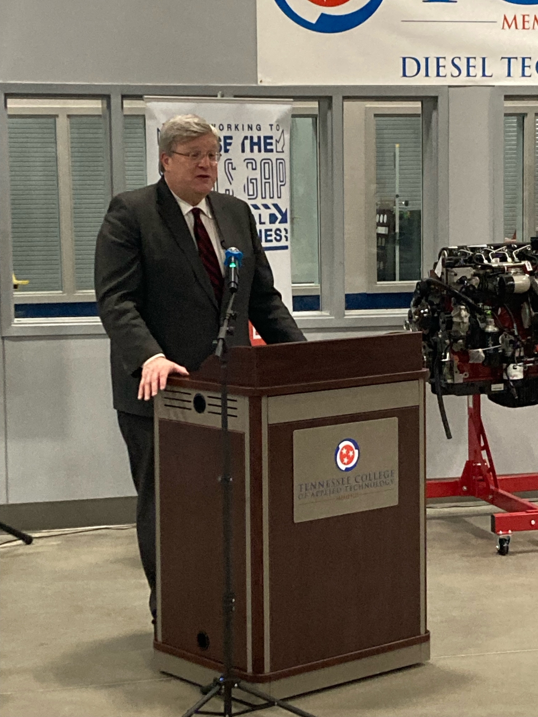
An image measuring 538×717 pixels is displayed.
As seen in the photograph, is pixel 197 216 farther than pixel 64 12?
No

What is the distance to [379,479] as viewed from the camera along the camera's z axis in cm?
336

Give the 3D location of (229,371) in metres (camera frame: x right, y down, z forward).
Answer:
(-0.11, 0.04, 3.16)

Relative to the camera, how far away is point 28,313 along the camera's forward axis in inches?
226

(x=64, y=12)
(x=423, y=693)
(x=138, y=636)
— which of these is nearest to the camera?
(x=423, y=693)

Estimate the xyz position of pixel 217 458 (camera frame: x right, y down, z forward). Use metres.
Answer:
(-0.15, 0.29, 3.21)

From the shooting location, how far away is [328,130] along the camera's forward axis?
233 inches

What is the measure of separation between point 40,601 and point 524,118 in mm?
3819

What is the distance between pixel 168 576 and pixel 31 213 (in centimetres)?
298

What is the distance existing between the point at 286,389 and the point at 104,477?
2.80 meters

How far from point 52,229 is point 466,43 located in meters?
2.43

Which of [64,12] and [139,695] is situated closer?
[139,695]

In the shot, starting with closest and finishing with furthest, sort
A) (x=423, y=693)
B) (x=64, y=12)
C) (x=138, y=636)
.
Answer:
(x=423, y=693), (x=138, y=636), (x=64, y=12)

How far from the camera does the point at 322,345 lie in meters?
3.20

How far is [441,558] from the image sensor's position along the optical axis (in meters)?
4.97

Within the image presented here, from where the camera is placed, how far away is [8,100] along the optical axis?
5.71m

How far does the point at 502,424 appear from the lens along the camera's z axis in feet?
20.0

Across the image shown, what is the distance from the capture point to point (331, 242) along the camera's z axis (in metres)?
5.97

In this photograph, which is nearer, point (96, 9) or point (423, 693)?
point (423, 693)

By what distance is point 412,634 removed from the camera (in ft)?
11.5

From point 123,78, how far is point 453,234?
1.94 meters

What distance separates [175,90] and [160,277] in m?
2.27

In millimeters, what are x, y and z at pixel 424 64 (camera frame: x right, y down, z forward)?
(820, -1551, 5777)
